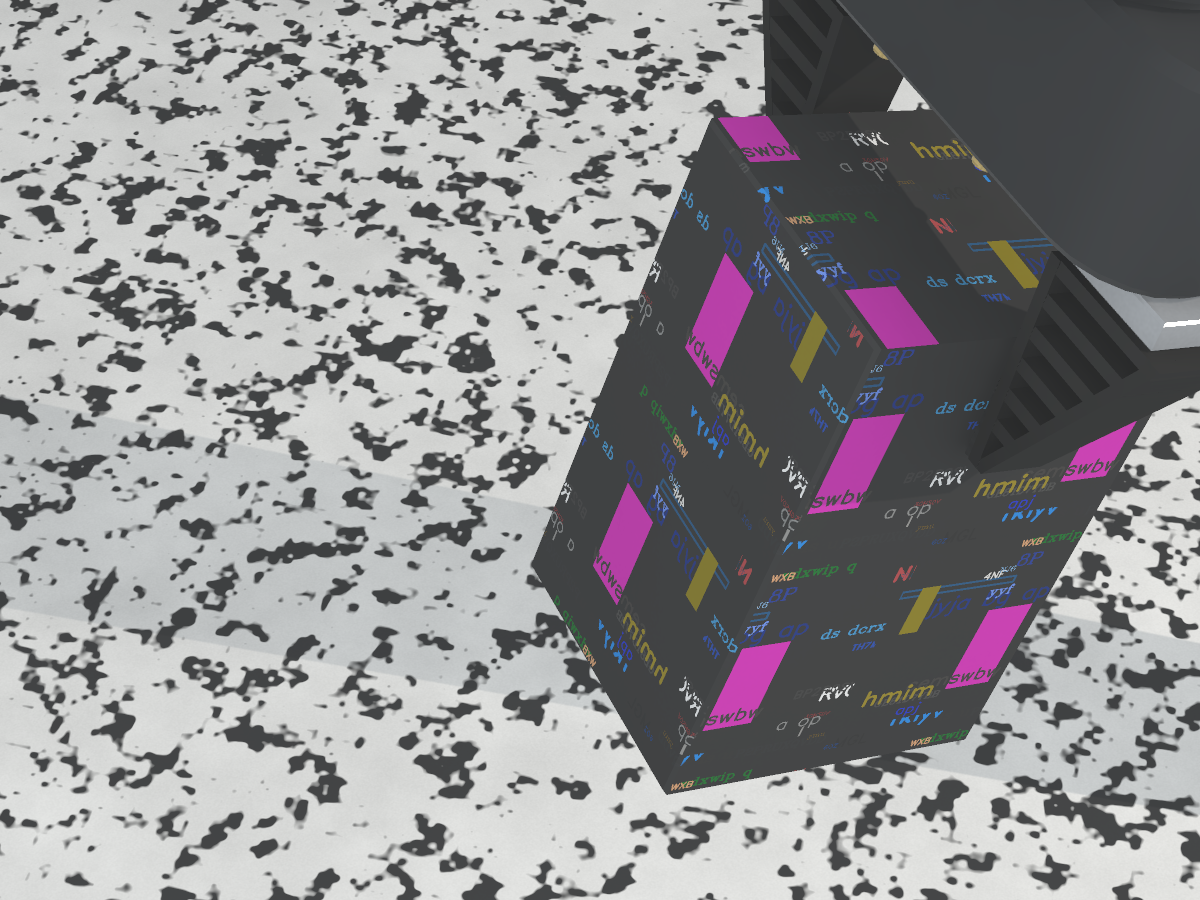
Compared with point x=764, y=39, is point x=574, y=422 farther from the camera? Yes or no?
Yes.
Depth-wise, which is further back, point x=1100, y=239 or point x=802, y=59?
Point x=802, y=59.
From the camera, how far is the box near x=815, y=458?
Approximately 49.4 centimeters.
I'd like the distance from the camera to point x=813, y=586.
Approximately 51.9 centimeters.
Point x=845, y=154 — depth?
Approximately 51.8 centimeters.
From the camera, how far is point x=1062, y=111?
Approximately 45.7 centimeters.
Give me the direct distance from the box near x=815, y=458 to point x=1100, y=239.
Approximately 6.8 centimeters.
